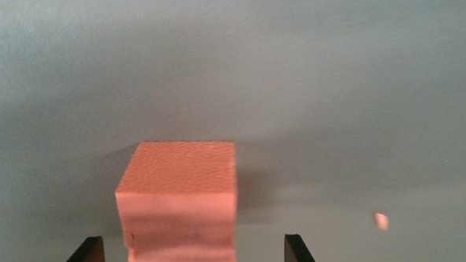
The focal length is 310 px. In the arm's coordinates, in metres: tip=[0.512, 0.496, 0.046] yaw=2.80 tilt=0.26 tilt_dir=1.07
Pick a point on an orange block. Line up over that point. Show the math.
Orange block: pixel (176, 194)
Where the gripper would land: (195, 240)
Gap right in the image: about -0.006 m
Gap up in the image: about 0.037 m
Image right, in the arm's axes = (cos(yaw), sin(yaw)) = (cos(2.80), sin(2.80)) = (-0.942, 0.335)
Image up, in the arm's axes = (-sin(yaw), cos(yaw)) = (-0.335, -0.942)
Move = gap right * image right + gap up * image up = -0.006 * (-0.942, 0.335) + 0.037 * (-0.335, -0.942) = (-0.007, -0.037) m
Goal = tip + move = (0.512, 0.496) + (-0.007, -0.037) = (0.505, 0.459) m
Distance to move = sqrt((-0.007)^2 + (-0.037)^2) = 0.038 m
Lined up before the move (within 0.02 m)? 0.038 >= 0.02, so no
